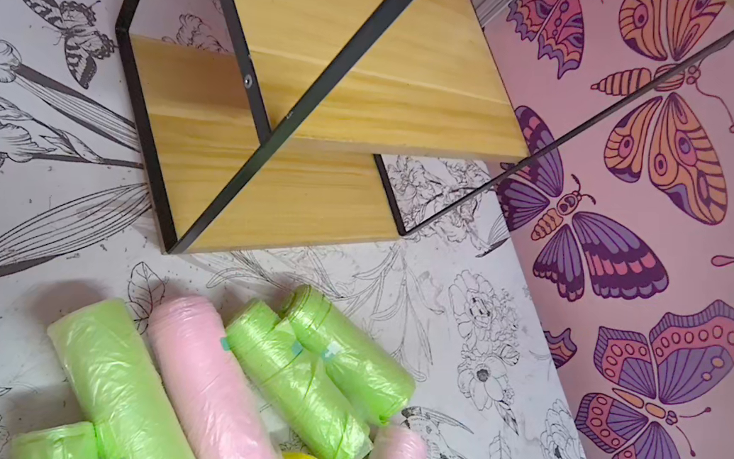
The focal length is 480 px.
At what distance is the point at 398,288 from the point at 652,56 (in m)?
0.447

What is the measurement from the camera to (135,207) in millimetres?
383

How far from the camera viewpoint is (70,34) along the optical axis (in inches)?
16.11

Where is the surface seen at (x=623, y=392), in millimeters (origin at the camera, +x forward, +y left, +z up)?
(688, -355, -218)

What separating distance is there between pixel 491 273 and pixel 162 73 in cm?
47.6

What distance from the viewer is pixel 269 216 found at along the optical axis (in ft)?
1.503

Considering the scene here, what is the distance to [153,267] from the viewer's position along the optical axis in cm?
37.2

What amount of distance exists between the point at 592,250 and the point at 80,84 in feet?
2.201

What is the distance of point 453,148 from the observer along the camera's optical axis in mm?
390

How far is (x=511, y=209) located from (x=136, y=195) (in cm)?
60.8

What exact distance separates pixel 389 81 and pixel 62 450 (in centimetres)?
30.9

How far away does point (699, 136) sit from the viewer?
64.7cm

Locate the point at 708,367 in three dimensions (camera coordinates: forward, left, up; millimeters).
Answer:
(623, -419, -165)

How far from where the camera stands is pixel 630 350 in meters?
0.686

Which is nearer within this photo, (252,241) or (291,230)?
(252,241)

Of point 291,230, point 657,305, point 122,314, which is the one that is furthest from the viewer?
point 657,305

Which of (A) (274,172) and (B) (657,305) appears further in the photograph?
(B) (657,305)

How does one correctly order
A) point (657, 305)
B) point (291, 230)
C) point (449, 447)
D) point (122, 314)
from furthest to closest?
point (657, 305), point (449, 447), point (291, 230), point (122, 314)

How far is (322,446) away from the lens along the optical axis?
36.6 cm

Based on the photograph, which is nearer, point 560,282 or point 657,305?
point 657,305

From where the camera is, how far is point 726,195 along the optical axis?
0.623 metres

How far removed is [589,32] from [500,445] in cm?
55.0

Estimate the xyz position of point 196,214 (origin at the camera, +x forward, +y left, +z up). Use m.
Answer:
(0.405, 0.149, 0.011)
